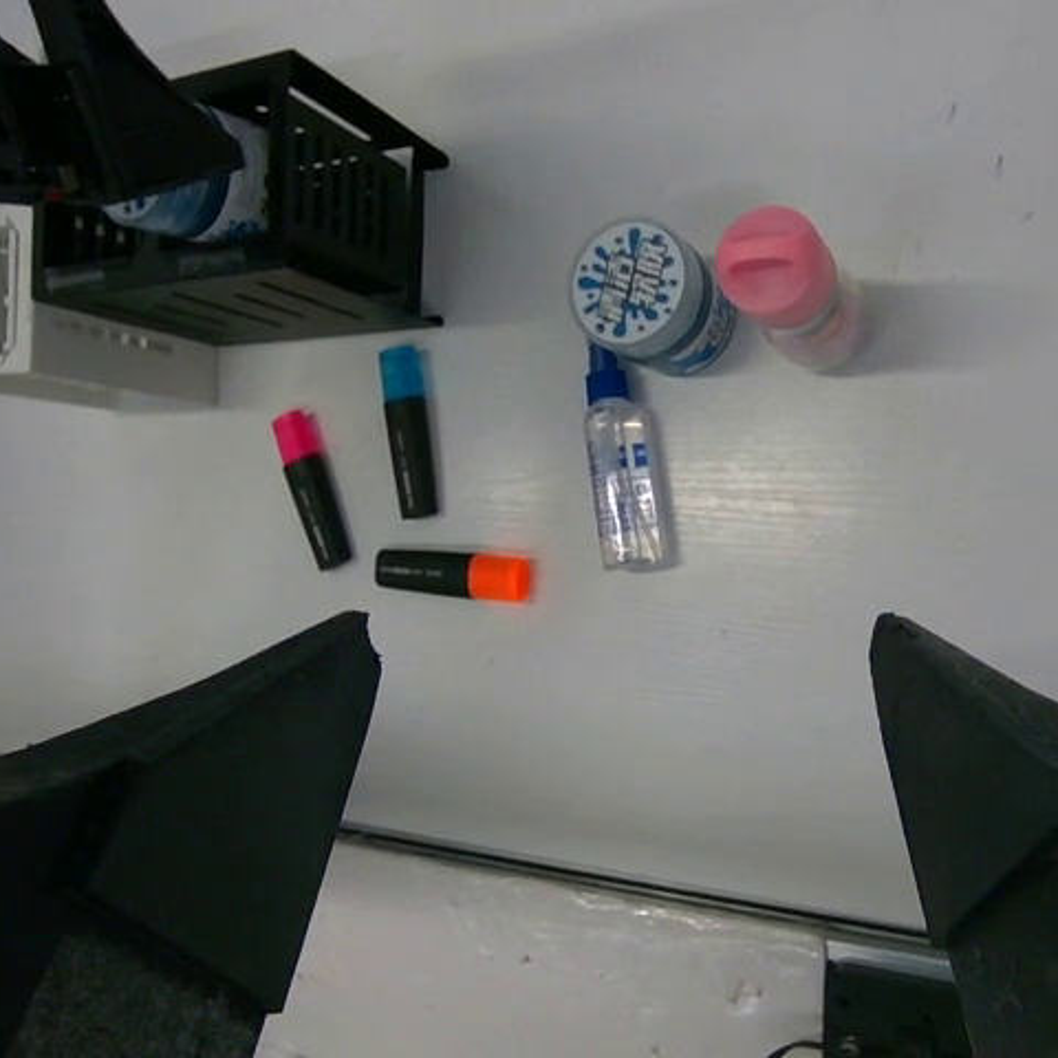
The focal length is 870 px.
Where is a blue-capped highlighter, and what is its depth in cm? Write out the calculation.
Pixel: (402, 364)
Edge pixels: (399, 346), (418, 517)
Size in pixels = √((418 - 399)² + (517 - 346)²) = 172 px
Physical size ≈ 10.4 cm
Depth = focal length × physical size / size in pixels = 870 × 10.4 / 172 = 52.6 cm
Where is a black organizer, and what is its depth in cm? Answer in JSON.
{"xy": [333, 270], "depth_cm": 44.7}
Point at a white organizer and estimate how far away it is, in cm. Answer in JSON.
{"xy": [20, 353], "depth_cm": 48.2}
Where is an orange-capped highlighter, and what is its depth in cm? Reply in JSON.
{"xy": [461, 574], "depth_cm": 50.1}
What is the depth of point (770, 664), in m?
0.447
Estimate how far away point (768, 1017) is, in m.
0.439
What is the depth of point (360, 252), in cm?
46.6
